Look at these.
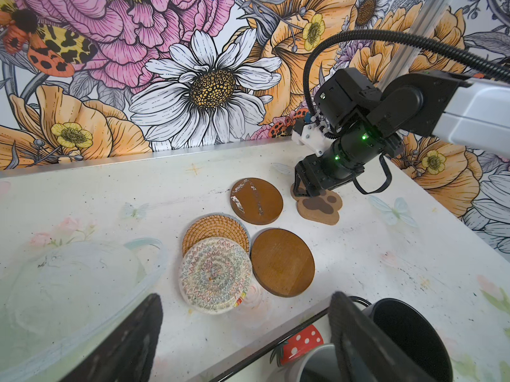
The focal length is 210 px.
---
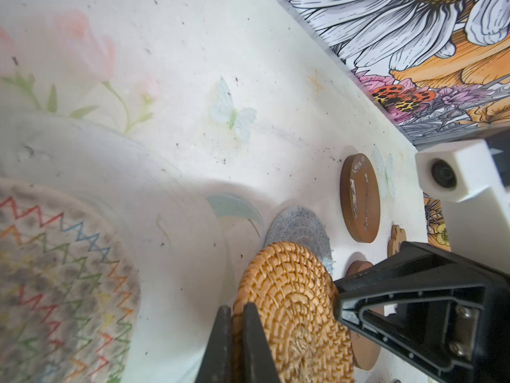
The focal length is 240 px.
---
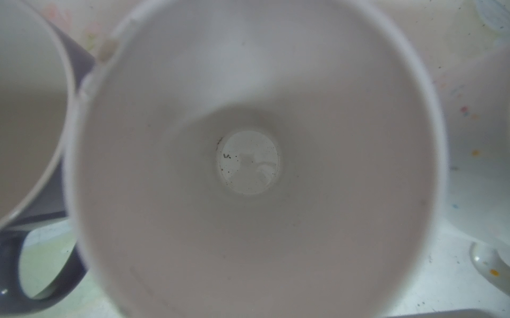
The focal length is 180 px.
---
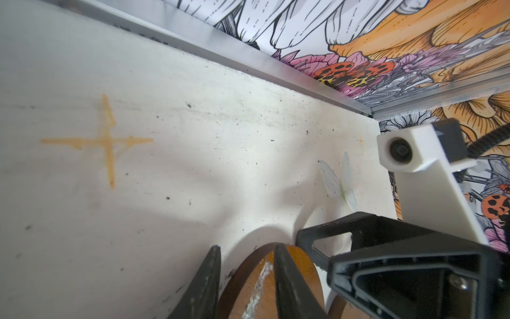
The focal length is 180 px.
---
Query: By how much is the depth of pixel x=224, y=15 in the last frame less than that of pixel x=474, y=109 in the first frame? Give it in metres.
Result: 0.080 m
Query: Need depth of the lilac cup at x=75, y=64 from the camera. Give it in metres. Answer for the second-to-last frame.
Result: approx. 0.064 m
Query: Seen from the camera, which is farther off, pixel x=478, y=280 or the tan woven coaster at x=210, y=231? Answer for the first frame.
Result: pixel x=478, y=280
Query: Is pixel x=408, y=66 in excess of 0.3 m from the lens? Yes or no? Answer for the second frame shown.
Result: yes
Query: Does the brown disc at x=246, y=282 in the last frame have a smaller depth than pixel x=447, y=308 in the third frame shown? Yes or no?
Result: yes
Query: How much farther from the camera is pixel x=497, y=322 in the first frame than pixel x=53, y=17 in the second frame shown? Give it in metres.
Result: 0.298 m
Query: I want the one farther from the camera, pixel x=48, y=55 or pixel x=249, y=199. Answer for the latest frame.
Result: pixel x=249, y=199
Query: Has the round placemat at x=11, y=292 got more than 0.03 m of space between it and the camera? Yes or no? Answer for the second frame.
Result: yes
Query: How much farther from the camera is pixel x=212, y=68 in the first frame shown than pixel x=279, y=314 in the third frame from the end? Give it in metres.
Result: 0.313 m
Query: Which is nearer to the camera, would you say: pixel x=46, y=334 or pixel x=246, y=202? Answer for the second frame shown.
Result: pixel x=46, y=334
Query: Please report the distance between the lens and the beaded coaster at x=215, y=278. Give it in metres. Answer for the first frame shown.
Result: approx. 0.315 m
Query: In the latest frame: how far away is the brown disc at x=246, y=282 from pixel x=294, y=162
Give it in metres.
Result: approx. 0.102 m
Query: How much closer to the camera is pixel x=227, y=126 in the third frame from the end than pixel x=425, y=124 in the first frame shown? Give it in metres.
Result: 0.086 m
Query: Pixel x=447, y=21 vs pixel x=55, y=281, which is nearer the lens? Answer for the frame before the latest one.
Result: pixel x=55, y=281
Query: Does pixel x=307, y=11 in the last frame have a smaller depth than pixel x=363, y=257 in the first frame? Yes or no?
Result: yes
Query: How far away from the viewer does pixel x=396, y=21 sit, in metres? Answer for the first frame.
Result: approx. 0.563 m
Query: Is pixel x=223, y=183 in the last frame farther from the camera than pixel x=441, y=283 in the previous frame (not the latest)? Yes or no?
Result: no
